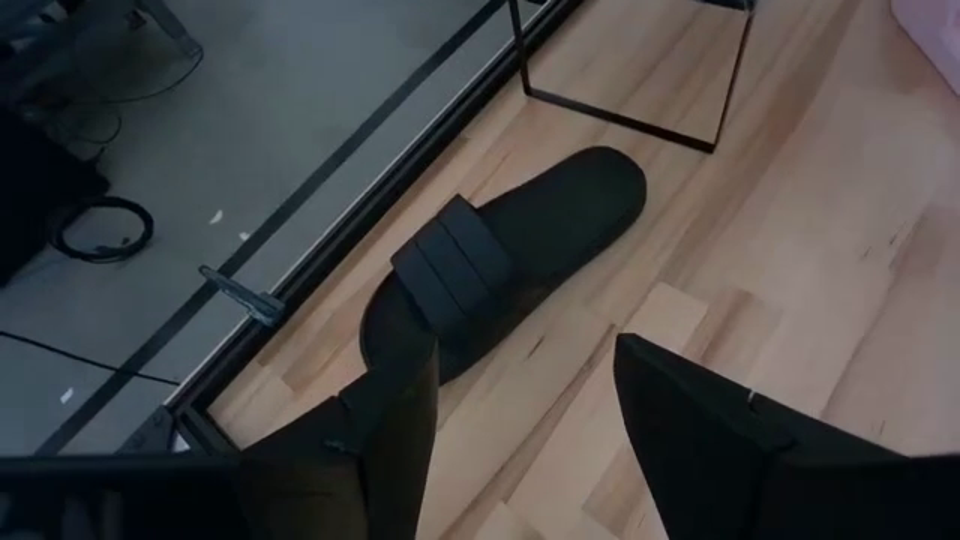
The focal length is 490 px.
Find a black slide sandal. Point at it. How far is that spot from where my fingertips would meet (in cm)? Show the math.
Where the fingertips would meet: at (528, 359), depth ≈ 11.0 cm
Black slide sandal: at (482, 264), depth ≈ 35.0 cm
Forward = object depth - fingertip depth = 35.0 - 11.0 = 24.0 cm
Right of the fingertips ≈ -1.1 cm
Down from the fingertips ≈ -2.6 cm
Straight-line distance = sqrt(forward^2 + right^2 + down^2) = sqrt(24.0^2 + (-1.1)^2 + (-2.6)^2) = 24.2 cm
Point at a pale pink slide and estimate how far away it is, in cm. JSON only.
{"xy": [932, 32], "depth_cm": 42.8}
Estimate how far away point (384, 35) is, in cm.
211.3
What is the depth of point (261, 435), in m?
0.394
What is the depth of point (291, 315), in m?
0.443
